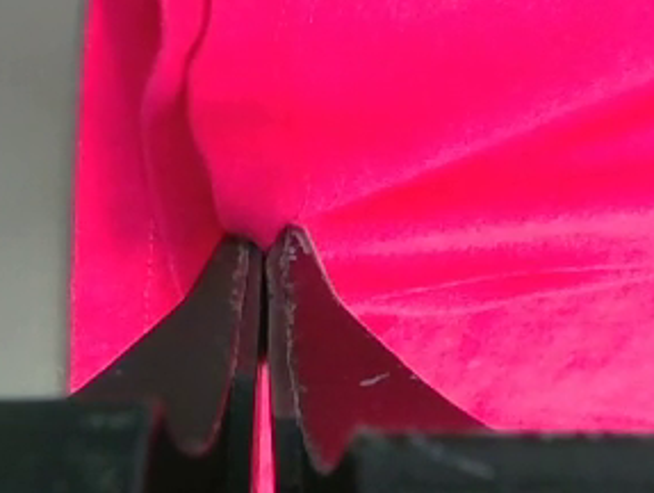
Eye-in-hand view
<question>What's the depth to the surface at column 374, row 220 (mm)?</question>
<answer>162 mm.</answer>
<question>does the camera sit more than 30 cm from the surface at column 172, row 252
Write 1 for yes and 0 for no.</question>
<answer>0</answer>
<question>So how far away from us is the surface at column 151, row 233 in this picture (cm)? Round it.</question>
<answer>15 cm.</answer>
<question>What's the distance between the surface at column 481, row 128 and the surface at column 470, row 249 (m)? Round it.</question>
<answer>0.03 m.</answer>
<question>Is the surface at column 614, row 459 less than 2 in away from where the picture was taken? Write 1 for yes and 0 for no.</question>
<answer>1</answer>
